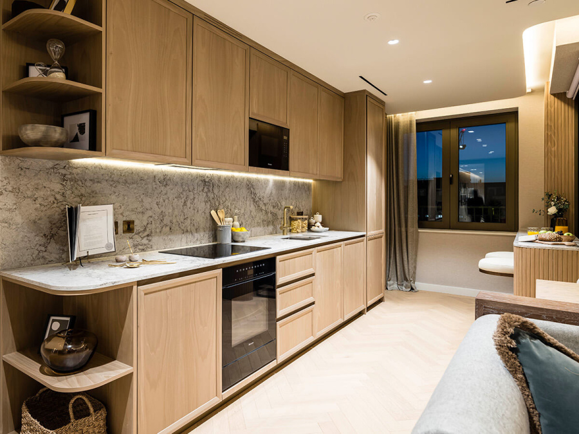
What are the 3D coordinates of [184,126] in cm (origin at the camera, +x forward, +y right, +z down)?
(228, -66, -57)

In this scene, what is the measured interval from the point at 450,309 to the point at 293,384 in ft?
8.66

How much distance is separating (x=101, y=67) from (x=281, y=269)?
5.53 feet

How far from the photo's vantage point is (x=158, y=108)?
6.92ft

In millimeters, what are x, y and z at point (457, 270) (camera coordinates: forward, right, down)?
(5256, 2250, 723)

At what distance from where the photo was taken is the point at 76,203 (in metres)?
2.04

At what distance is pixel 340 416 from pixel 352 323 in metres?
1.74

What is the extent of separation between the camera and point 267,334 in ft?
8.50

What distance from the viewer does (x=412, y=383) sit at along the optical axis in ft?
8.79

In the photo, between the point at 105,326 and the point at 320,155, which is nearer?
the point at 105,326

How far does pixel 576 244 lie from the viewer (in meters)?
3.09

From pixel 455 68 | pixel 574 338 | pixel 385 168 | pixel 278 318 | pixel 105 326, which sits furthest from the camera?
pixel 385 168

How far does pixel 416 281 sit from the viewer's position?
5.53 m

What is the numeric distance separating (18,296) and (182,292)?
853 mm

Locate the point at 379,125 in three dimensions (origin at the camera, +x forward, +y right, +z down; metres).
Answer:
(4.64, 1.08, -1.12)

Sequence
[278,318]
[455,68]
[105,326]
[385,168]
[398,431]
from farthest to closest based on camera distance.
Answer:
[385,168] > [455,68] > [278,318] > [398,431] > [105,326]

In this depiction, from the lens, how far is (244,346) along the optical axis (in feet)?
7.83

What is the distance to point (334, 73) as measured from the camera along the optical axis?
3.60m

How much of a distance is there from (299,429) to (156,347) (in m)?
0.93

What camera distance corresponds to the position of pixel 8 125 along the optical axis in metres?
1.77

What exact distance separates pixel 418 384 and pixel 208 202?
2.02 meters

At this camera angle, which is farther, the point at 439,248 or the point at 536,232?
the point at 439,248

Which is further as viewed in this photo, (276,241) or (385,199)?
(385,199)
